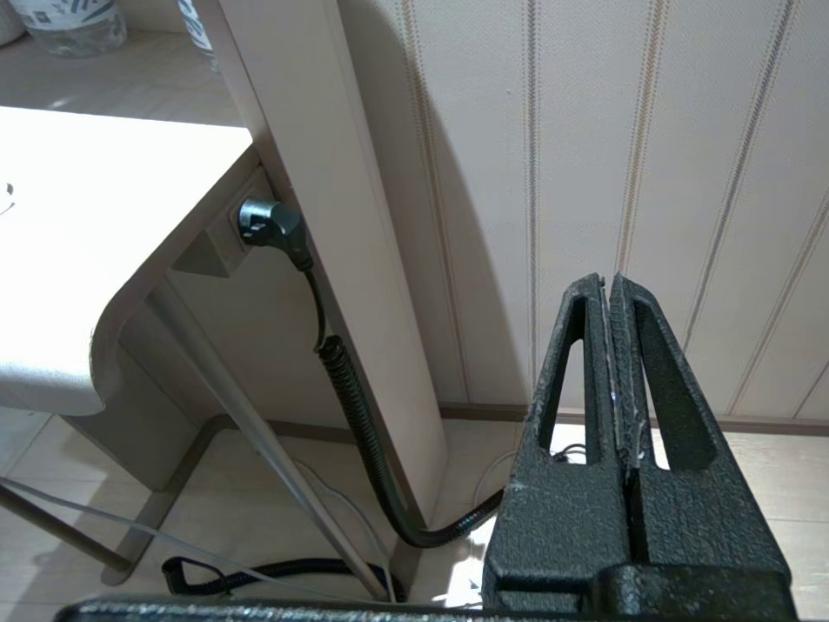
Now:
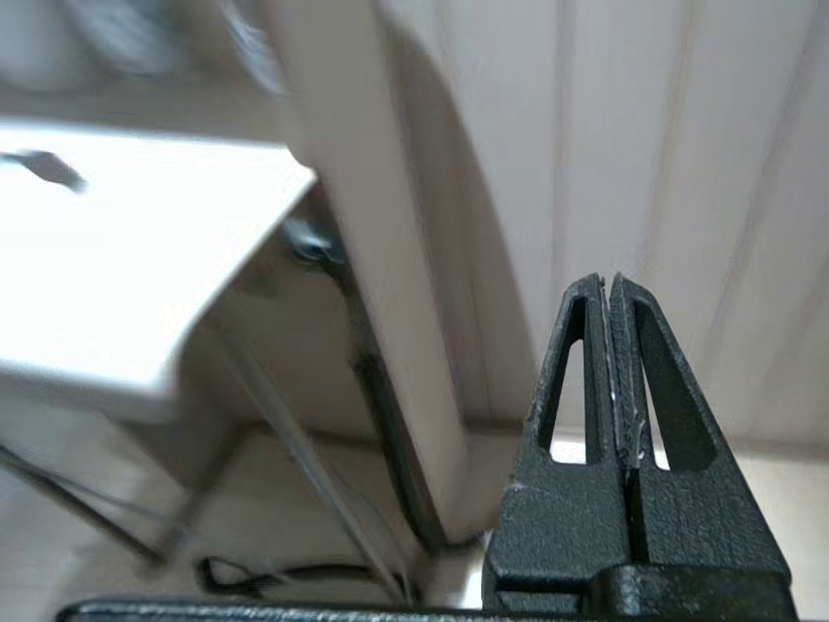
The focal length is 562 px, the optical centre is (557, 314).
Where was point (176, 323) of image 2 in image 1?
[97, 302]
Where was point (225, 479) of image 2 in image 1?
[194, 478]
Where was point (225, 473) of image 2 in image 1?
[194, 472]
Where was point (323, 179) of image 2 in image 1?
[269, 144]
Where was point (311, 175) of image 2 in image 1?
[256, 140]
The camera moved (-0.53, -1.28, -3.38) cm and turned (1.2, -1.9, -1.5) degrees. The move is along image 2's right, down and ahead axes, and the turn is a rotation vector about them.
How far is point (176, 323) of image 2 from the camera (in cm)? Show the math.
Match in image 1: (97, 302)
Lens distortion: small
With the camera's turn undone = (97, 302) rotated by (-1.2, 1.9, 1.5) degrees = (128, 302)
Shift in x = 128 − 176 = -48 px
Pixels from centre = 128 − 557 = -429 px
Depth = (focal length × move right − pixels from centre × move ahead) ÷ shift = (562 × (-0.53) − (-429) × (-3.38)) ÷ (-48) = (-297.86 − 1450.02) ÷ (-48) = -1747.88 ÷ (-48) = 36.4 cm
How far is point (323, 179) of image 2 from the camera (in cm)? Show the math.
Match in image 1: (269, 144)
Lens distortion: small
With the camera's turn undone = (269, 144) rotated by (-1.2, 1.9, 1.5) degrees = (298, 152)
Shift in y = 152 − 179 = -27 px
Pixels from centre = 152 − 314 = -162 px
Depth = (focal length × move down − pixels from centre × move ahead) ÷ shift = (562 × (-1.28) − (-162) × (-3.38)) ÷ (-27) = (-719.36 − 547.56) ÷ (-27) = -1266.92 ÷ (-27) = 46.9 cm
